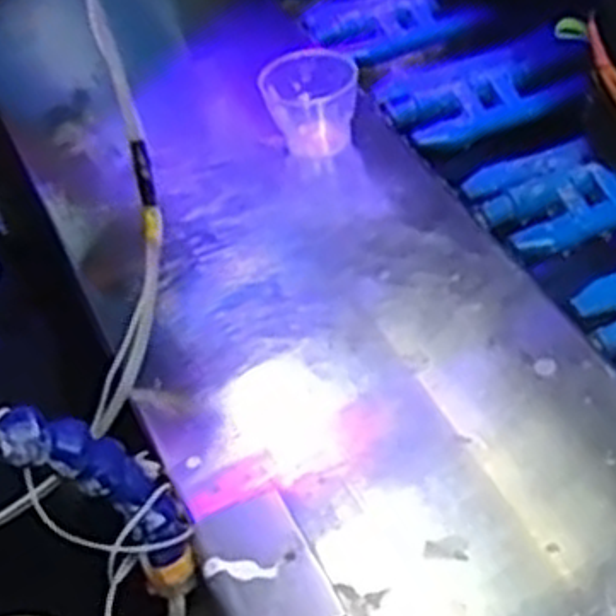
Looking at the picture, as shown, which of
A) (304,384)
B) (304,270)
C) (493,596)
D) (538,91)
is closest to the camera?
(493,596)

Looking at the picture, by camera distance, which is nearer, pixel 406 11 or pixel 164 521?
pixel 164 521

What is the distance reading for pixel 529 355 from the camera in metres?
0.618

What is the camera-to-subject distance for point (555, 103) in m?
0.874

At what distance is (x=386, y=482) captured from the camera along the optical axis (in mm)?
570

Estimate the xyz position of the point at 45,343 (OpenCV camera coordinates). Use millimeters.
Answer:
(-190, 27, 854)

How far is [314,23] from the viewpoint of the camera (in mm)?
992

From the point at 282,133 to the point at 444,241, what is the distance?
0.523 ft

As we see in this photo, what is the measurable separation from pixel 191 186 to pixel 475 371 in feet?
0.843

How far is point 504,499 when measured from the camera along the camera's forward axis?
54.9 cm

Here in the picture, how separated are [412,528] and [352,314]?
0.159m

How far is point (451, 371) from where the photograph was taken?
0.621 m

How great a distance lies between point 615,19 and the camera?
73.3 centimetres

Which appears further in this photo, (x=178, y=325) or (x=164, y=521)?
(x=178, y=325)

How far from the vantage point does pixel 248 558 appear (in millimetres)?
543

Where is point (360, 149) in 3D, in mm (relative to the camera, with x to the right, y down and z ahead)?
(37, -108, 795)

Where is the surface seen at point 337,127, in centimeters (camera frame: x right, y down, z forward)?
(2.0, -12.1, 78.9)

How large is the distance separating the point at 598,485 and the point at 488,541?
0.063m

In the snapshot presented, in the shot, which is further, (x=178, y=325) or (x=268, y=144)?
(x=268, y=144)

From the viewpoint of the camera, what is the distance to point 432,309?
659 mm

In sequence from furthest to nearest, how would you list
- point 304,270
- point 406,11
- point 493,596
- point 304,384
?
point 406,11
point 304,270
point 304,384
point 493,596

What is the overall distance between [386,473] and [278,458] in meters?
0.058

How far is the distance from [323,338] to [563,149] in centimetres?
27.1
